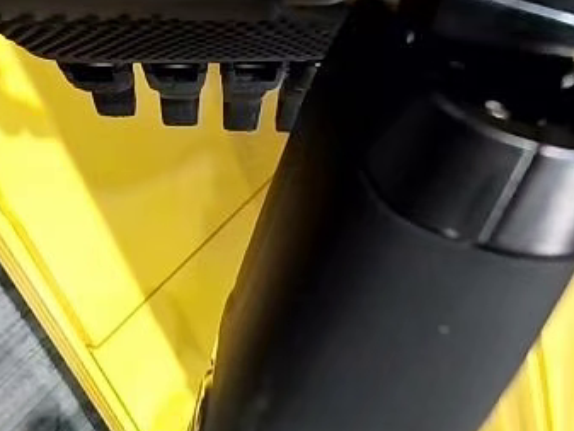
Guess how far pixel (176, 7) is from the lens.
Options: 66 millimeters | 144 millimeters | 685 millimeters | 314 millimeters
66 millimeters
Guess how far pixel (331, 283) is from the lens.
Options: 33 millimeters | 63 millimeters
63 millimeters
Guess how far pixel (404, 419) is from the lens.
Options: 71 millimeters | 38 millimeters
71 millimeters
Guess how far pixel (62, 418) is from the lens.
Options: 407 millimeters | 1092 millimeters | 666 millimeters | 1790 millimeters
666 millimeters
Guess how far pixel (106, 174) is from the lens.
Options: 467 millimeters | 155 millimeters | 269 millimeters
467 millimeters
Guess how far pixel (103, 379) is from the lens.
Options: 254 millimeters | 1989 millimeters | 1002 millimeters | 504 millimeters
504 millimeters
